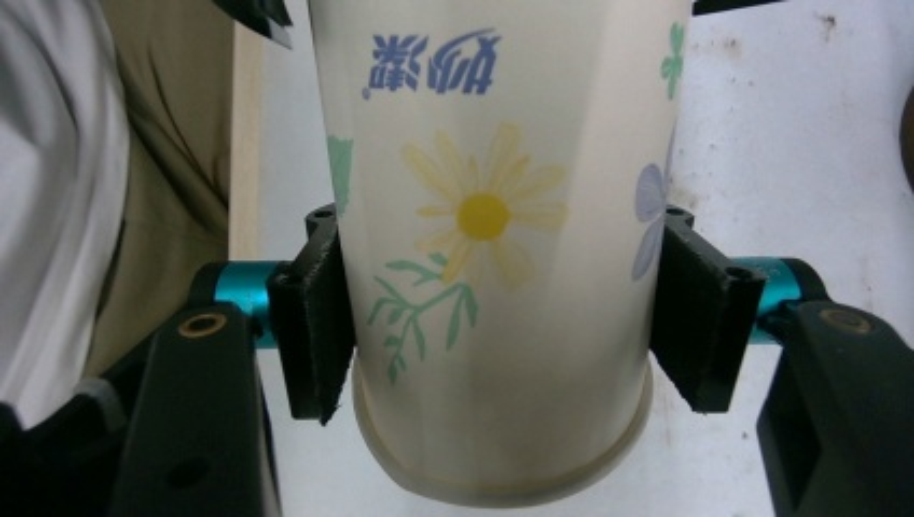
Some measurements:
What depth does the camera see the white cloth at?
23.6 cm.

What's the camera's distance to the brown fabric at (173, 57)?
29.0 cm.

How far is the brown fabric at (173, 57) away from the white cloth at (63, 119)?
8.0 cm.

